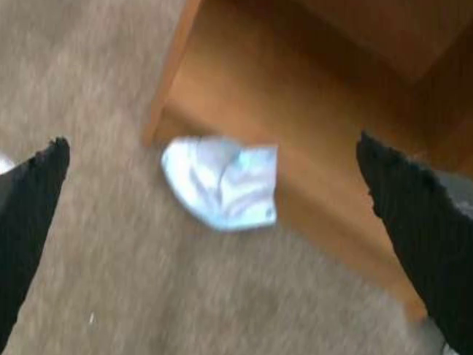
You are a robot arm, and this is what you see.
### How much is the width of the pale-blue face mask, in centimeters?
12.0 centimeters

### So how far away from us is the pale-blue face mask in this picture, in centimeters?
41.0 centimeters

